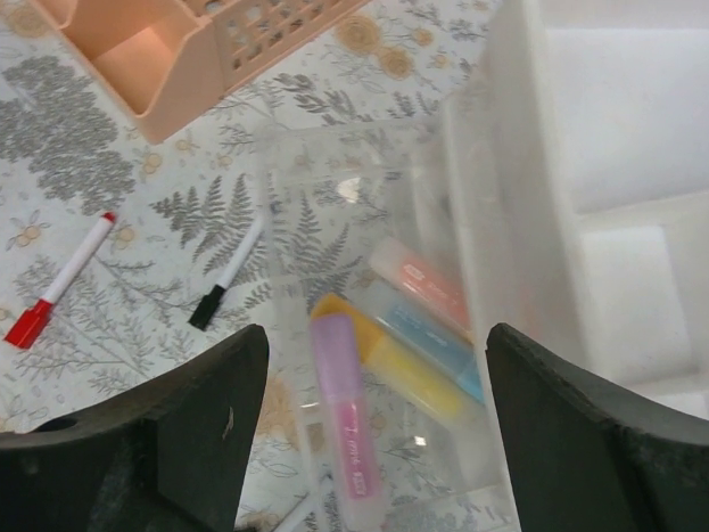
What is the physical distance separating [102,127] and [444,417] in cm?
32.1

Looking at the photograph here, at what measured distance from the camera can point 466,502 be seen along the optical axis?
0.357 m

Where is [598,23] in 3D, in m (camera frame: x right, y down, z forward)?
(0.103, -0.103, 0.204)

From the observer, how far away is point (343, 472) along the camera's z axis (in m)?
0.262

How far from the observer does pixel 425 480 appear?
356mm

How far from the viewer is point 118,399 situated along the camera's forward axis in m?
0.092

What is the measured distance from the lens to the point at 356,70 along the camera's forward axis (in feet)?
1.374

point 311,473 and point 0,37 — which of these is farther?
point 0,37

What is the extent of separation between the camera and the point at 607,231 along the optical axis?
18.5cm

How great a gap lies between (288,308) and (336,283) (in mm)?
41

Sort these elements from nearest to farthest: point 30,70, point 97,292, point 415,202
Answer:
point 415,202, point 97,292, point 30,70

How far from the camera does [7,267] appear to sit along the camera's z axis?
0.346 metres

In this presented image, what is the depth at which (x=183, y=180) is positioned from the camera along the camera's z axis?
0.376 meters

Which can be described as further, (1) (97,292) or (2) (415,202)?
(1) (97,292)

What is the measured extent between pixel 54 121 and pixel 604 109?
1.211ft

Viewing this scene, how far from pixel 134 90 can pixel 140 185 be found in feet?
0.248

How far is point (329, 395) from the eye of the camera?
0.261 m

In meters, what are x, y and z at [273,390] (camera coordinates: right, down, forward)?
(-0.057, 0.089, 0.354)

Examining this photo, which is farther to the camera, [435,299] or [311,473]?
[311,473]

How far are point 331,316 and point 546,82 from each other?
0.499ft

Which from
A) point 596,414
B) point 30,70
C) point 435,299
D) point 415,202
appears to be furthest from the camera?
point 30,70

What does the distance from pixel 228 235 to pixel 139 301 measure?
7.7cm

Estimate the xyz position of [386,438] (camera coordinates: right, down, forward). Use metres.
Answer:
(0.024, 0.126, 0.359)
